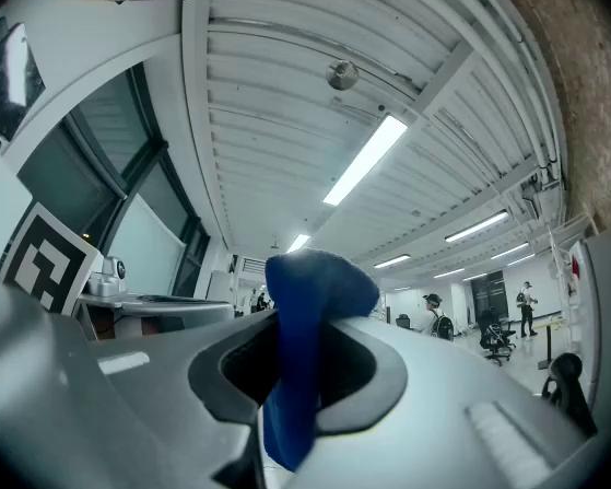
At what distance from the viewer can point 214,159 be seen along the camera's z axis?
1686 millimetres

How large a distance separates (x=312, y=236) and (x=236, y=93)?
2.479m

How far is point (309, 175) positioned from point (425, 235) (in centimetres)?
240.5

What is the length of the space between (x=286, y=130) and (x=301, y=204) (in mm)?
1208

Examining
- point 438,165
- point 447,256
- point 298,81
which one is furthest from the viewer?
point 447,256

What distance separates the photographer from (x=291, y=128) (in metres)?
1.306

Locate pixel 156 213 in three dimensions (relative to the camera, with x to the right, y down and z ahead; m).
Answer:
(-1.804, -0.330, 1.568)

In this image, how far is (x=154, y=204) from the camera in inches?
58.23

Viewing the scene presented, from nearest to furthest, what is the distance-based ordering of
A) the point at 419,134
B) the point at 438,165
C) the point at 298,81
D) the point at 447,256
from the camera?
the point at 298,81
the point at 419,134
the point at 438,165
the point at 447,256

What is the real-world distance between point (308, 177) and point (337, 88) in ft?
4.014

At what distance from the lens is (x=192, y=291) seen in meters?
2.836

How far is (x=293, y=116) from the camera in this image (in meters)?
1.188

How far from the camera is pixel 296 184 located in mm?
2033

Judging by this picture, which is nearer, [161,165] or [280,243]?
[161,165]

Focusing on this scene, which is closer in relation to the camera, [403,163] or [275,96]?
[275,96]

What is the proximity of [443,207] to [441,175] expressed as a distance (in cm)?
79.5

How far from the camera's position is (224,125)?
1.266 metres

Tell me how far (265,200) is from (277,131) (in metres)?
1.208

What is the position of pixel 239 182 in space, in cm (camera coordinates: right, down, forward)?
(-90.6, -84.5, 206.7)

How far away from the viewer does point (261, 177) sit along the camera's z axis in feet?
6.432

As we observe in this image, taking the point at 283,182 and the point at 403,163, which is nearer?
the point at 403,163

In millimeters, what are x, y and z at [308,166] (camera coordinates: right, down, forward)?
(37, -880, 1738)

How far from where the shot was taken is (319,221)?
9.033ft
